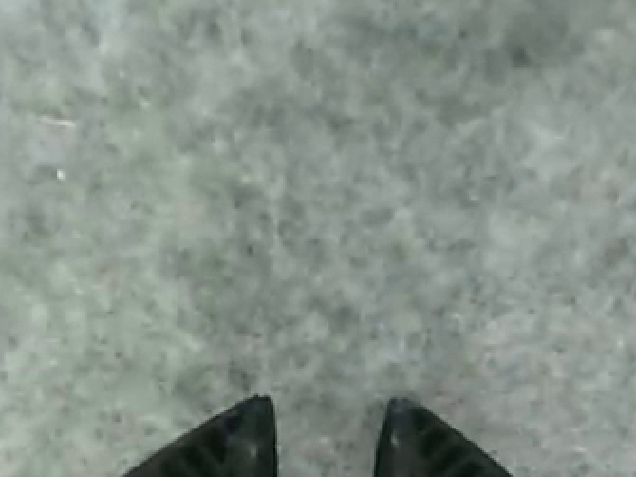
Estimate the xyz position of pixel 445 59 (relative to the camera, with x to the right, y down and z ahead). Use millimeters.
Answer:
(16, -23, 109)

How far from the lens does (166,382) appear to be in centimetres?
12.3

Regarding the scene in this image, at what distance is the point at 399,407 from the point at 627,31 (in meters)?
0.058

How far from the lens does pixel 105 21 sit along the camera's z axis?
0.110 metres

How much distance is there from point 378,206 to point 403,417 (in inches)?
1.19

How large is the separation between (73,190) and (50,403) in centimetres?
3.2

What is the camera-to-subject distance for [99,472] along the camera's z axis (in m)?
0.127

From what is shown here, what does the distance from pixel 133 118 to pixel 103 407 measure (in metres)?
0.042

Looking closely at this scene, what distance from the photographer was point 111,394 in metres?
0.124

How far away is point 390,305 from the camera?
11.8 cm

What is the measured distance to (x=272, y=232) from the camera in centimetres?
11.6

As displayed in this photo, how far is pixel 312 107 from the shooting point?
0.366 ft

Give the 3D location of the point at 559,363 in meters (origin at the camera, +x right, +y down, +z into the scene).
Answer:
(0.034, 0.018, 0.120)

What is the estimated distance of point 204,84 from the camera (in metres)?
0.111

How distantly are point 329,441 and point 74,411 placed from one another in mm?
37

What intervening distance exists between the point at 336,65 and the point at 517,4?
2.3 centimetres

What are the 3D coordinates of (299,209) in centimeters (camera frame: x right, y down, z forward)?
(-0.3, -0.4, 11.5)

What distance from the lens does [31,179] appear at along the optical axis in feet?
0.379
